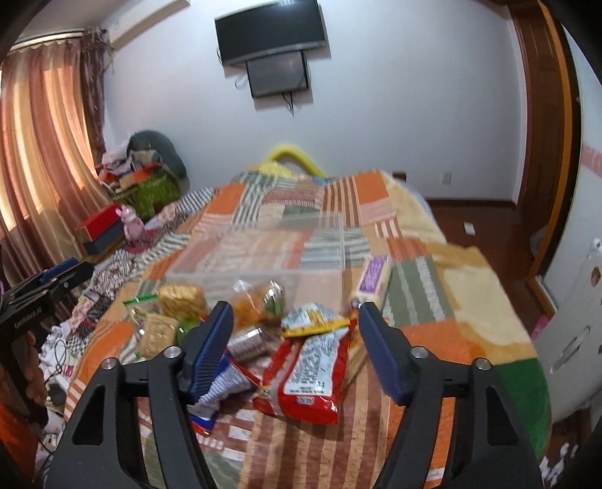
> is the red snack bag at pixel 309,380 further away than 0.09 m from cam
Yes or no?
yes
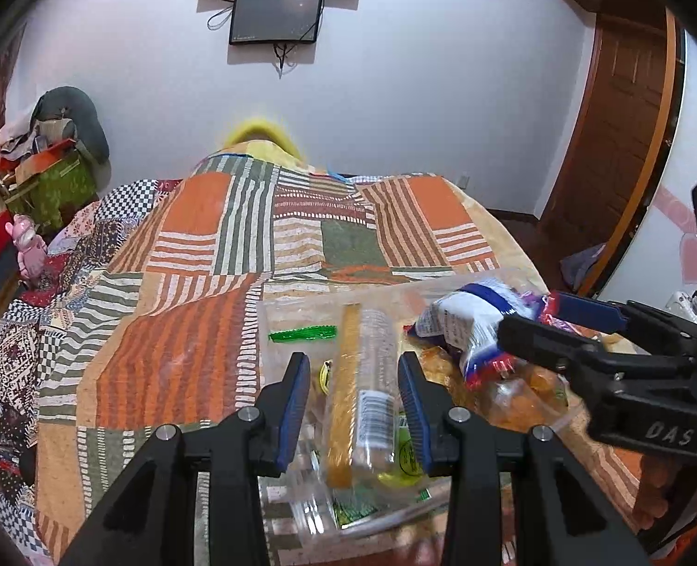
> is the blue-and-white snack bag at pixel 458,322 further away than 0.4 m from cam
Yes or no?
no
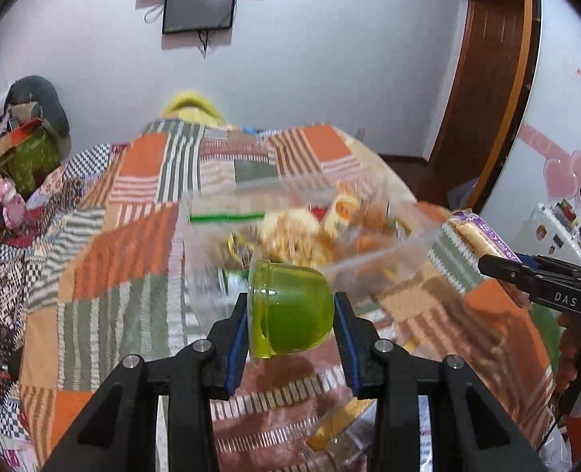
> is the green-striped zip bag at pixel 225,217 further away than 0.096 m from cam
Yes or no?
yes
